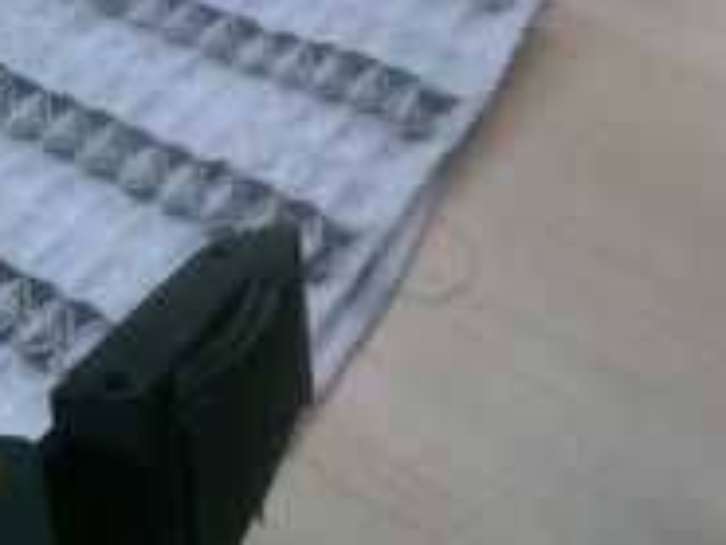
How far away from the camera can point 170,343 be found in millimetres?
76

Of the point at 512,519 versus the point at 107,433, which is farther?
the point at 512,519

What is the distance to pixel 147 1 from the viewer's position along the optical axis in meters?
0.211

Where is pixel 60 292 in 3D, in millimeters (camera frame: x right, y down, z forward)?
(-54, 3, 170)

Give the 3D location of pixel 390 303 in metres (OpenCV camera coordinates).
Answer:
(0.005, 0.006, 0.157)

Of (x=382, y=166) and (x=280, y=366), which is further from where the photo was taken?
(x=382, y=166)

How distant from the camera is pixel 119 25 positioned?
0.208 m

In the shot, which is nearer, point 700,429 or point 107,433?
point 107,433

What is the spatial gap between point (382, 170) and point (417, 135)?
0.011 metres

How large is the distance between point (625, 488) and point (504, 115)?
0.081 metres

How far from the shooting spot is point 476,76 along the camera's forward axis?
0.588ft

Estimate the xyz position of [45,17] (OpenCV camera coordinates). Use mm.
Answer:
(-73, -60, 214)

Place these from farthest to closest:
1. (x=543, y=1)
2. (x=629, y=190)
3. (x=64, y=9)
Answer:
(x=64, y=9), (x=543, y=1), (x=629, y=190)

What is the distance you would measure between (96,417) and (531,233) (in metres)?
0.105

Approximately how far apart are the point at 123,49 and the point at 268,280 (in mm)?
132

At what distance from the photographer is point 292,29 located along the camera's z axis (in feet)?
0.653

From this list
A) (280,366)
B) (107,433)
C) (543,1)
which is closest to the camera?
(107,433)

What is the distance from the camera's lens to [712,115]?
0.167 meters

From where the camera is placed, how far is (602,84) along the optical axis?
17.6cm

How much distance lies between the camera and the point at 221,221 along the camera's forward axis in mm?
173

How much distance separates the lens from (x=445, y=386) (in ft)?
0.483

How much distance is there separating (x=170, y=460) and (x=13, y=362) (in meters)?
0.104

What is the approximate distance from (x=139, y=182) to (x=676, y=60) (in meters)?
0.116
